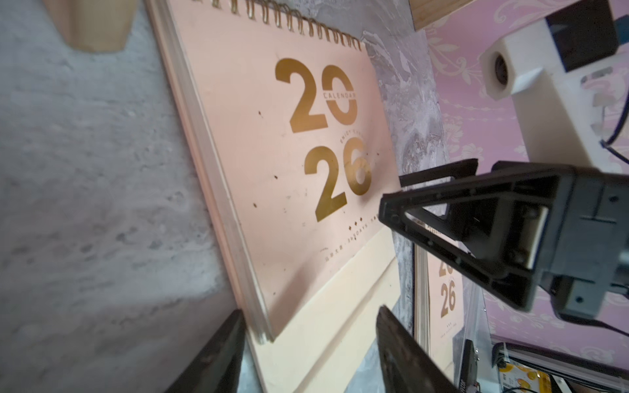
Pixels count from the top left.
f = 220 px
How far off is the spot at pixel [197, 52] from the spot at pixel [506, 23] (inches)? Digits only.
20.0

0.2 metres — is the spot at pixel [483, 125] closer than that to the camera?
no

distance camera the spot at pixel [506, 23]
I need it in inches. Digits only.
14.4

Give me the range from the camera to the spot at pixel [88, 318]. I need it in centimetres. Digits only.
6.6

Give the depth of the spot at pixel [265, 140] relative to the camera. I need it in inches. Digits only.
3.9

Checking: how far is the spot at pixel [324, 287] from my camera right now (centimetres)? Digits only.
12.9

